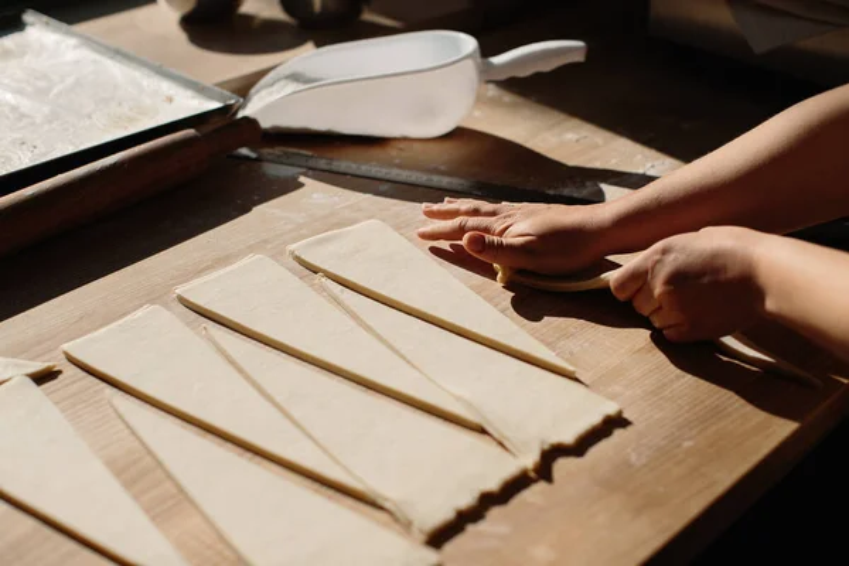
Prompt: How far from the camera would you say the white plastic scoop seen at (391,85) is? Roughly is fine.
Response: 119 centimetres.

Prompt: How far apart, point to point, are the white plastic scoop seen at (391,85) and the spot at (494,481)? Roughly is fine.
Response: 48 centimetres.

Prompt: distance the triangular dough piece seen at (379,439) and the spot at (510,128)
Roughly is fine.
Response: 50 centimetres.

